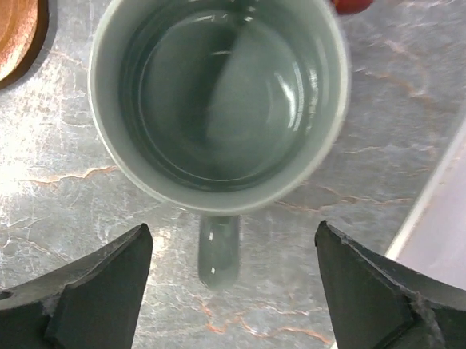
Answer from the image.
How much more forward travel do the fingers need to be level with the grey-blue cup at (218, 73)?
Roughly 9.9cm
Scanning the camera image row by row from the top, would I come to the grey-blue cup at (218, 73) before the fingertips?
Yes
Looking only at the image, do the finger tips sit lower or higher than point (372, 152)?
Lower
